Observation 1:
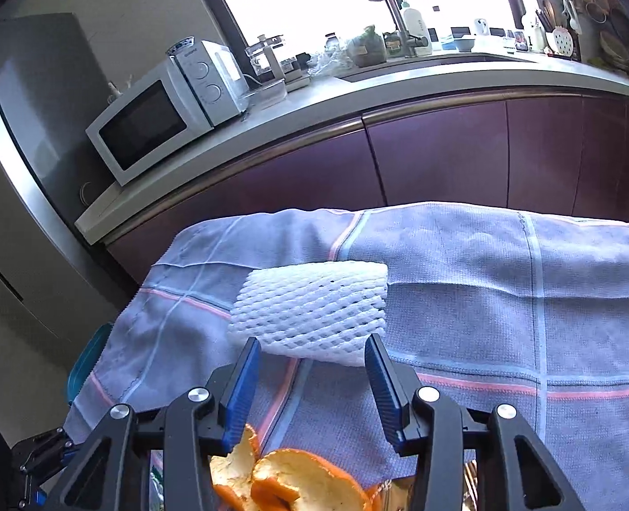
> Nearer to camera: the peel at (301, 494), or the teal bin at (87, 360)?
the peel
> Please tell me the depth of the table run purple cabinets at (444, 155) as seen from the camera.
roughly 0.516 m
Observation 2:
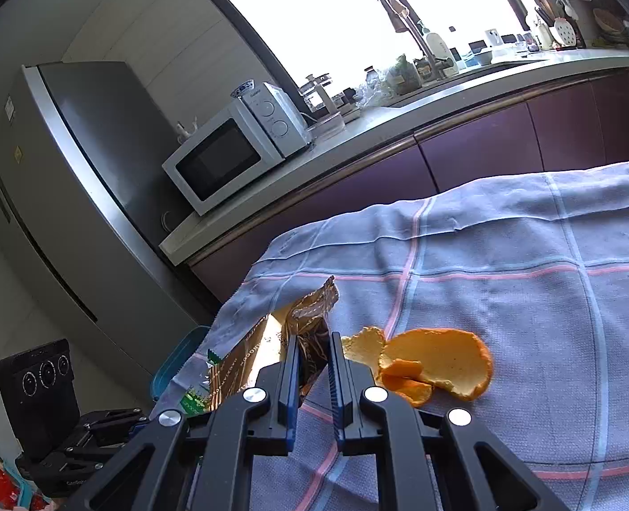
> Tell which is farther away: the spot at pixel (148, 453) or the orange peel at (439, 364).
the orange peel at (439, 364)
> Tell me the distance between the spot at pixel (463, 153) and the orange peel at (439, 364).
roughly 0.581 m
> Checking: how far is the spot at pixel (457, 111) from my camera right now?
roughly 0.511 m
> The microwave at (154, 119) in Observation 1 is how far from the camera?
roughly 0.592 m
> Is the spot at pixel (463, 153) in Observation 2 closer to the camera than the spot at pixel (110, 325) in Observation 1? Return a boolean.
false
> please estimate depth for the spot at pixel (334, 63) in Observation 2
roughly 1.026 m
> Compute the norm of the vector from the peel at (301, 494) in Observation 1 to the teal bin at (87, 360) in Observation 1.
roughly 0.578 m
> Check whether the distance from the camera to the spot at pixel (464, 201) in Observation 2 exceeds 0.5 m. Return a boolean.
false
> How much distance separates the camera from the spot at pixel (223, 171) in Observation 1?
roughly 0.520 m
